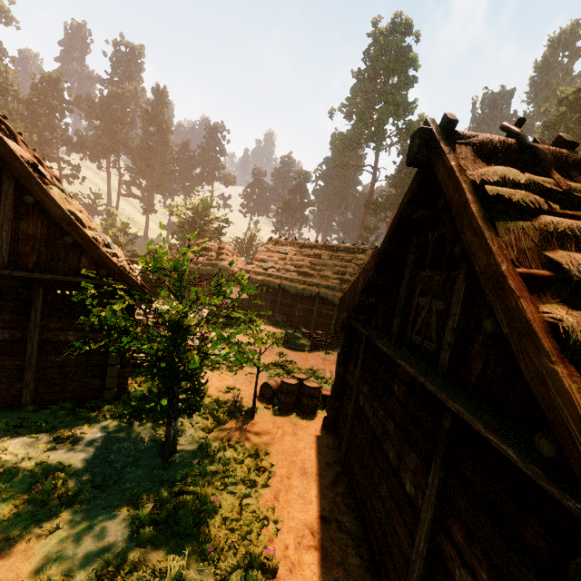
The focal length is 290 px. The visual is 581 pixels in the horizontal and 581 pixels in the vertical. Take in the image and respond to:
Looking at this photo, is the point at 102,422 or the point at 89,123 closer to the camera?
the point at 102,422

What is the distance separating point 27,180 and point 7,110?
60400 mm

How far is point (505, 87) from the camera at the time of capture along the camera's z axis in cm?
7981

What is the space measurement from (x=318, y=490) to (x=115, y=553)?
13.3 feet

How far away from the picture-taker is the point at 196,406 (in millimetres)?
7062

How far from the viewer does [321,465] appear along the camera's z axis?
303 inches

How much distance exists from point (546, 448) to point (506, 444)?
517mm

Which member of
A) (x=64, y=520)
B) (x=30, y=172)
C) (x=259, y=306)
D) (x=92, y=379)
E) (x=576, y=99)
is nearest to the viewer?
(x=64, y=520)

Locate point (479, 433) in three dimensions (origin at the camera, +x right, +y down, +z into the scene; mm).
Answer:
(1984, 1499, 3045)

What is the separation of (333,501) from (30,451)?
268 inches

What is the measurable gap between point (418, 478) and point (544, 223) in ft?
12.4

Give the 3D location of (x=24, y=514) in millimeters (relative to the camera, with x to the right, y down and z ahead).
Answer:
(-4693, 3942, 5117)

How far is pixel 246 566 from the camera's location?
15.5 ft

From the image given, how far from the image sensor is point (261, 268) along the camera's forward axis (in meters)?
28.6

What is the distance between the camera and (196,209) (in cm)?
4350

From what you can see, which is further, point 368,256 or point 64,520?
point 368,256

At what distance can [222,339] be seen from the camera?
664 centimetres

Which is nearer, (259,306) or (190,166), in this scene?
(259,306)

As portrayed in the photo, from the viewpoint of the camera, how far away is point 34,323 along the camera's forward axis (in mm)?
7824

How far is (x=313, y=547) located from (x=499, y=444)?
4.48 metres

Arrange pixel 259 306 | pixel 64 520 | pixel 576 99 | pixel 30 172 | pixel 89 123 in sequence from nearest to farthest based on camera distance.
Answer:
pixel 64 520 < pixel 30 172 < pixel 259 306 < pixel 576 99 < pixel 89 123

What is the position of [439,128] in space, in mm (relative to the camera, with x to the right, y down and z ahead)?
(2608, -2830, 5074)

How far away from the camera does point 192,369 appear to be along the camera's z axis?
285 inches
